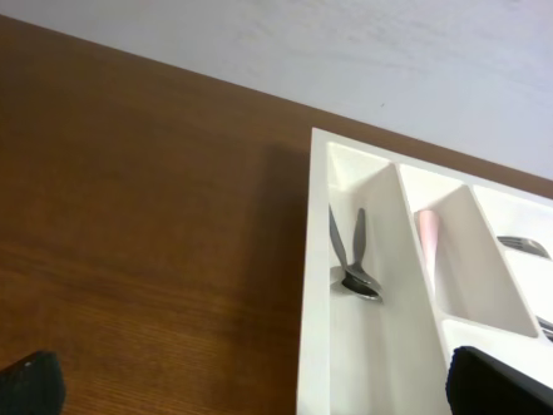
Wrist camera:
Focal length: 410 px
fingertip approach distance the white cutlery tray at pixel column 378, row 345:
16 cm.
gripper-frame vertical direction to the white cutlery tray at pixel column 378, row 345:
Down.
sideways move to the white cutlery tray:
Right: 9 cm.
